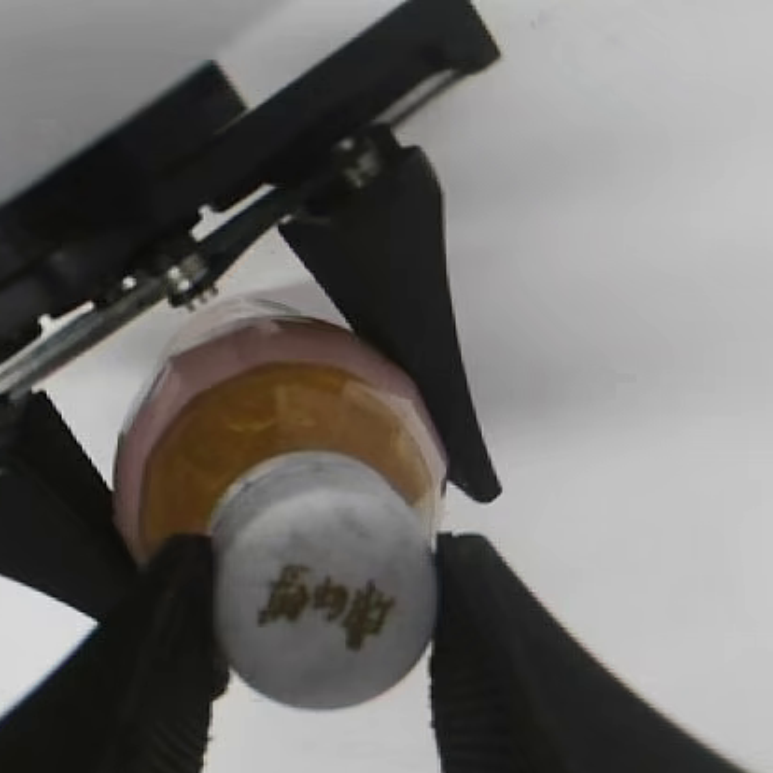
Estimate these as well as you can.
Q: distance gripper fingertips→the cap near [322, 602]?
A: 0.006m, roughly.
